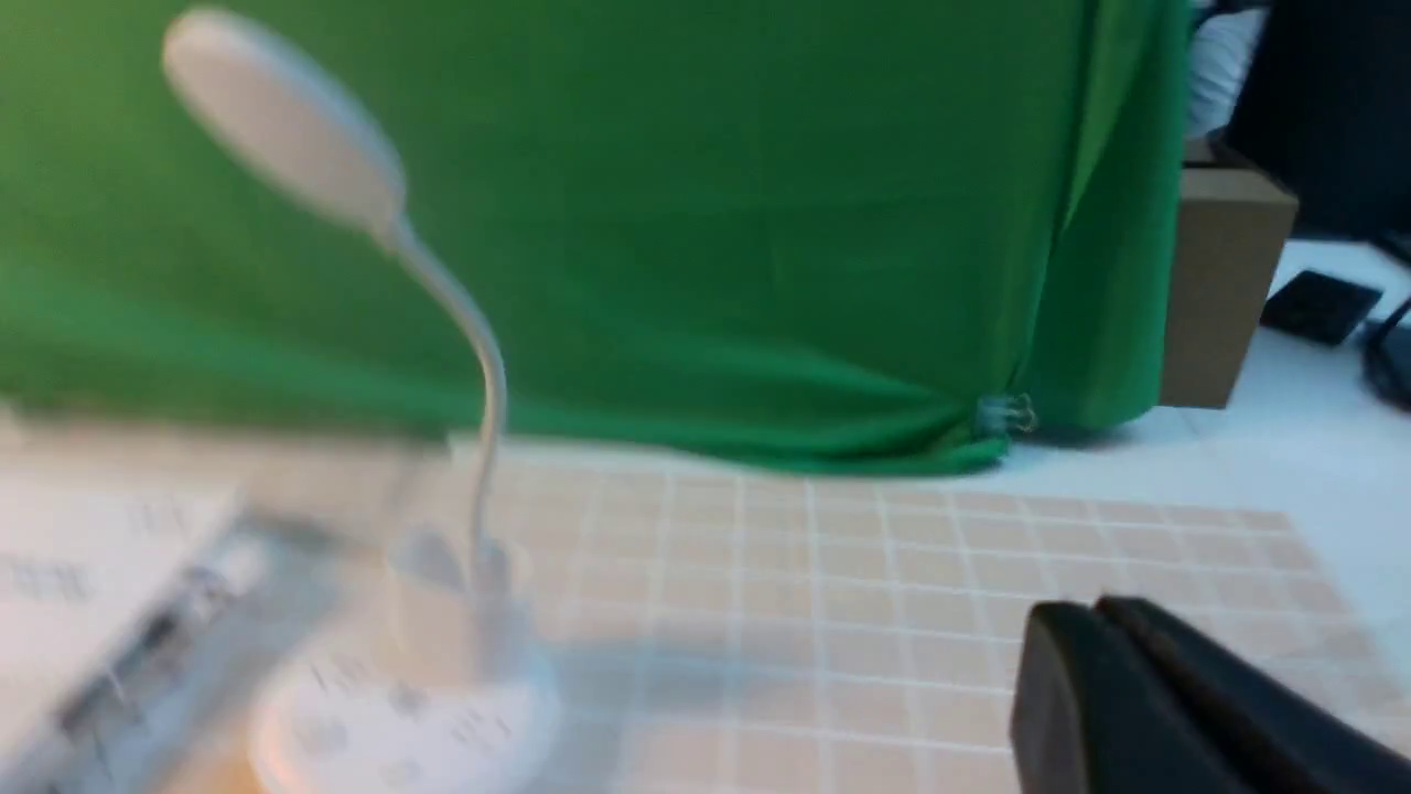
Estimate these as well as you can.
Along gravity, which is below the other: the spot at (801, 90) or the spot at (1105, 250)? The spot at (1105, 250)
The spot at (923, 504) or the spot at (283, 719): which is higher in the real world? The spot at (283, 719)
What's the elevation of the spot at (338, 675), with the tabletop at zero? 0.034m
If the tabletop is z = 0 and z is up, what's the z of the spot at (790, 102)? 0.230m
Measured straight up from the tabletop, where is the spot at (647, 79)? 0.238m
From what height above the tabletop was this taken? 0.393m
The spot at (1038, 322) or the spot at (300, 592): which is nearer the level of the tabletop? The spot at (300, 592)
